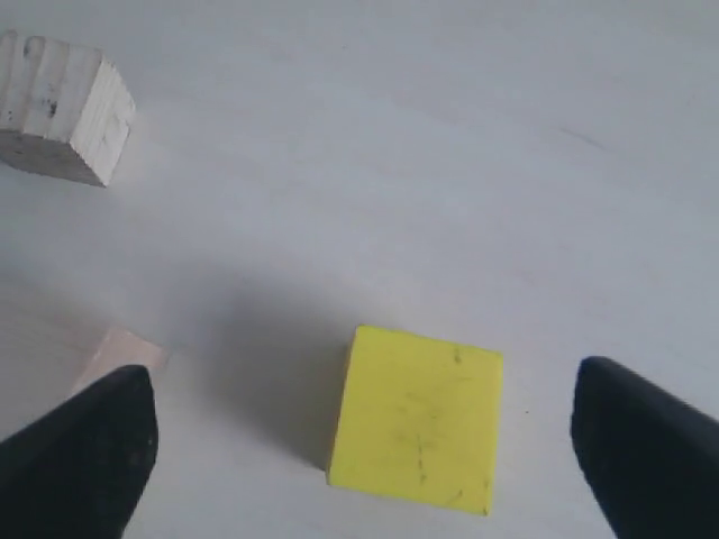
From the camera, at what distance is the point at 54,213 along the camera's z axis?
0.28 meters

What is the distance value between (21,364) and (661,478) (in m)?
0.19

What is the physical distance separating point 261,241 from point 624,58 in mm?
246

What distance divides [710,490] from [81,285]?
0.27 meters

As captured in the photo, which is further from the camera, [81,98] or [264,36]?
[264,36]

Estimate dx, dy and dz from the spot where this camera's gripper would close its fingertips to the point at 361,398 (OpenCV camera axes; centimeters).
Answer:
(0.0, 2.3, 9.0)

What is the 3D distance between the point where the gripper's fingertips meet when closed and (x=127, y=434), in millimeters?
47

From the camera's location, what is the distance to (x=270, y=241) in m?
0.29

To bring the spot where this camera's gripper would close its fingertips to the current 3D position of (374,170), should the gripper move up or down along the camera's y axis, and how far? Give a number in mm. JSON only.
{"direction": "up", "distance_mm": 77}

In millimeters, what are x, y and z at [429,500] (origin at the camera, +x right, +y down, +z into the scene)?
(26, 91, 201)

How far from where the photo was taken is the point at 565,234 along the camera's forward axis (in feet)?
0.99

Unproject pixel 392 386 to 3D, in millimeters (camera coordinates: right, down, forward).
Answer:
(13, 53, 212)

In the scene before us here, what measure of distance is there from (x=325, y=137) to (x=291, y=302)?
0.314ft

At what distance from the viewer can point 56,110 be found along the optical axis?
250 mm

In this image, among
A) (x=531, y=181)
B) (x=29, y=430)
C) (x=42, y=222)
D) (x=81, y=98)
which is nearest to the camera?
(x=29, y=430)

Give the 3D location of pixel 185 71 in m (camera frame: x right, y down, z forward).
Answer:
(-0.097, -0.100, 0.316)

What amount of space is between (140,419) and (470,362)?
0.451 feet

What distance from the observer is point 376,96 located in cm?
32.0

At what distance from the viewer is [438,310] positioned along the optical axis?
284 mm

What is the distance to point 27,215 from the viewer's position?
284mm

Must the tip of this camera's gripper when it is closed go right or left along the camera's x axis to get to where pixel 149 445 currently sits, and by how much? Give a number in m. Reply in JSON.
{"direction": "left", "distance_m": 0.045}

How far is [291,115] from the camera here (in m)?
0.31

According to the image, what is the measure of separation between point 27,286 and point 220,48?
0.540 feet

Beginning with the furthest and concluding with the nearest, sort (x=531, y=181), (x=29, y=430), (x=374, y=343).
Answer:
(x=531, y=181) → (x=374, y=343) → (x=29, y=430)

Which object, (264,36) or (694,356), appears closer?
(694,356)

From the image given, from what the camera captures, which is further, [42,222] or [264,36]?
[264,36]

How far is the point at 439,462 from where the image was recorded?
0.20 meters
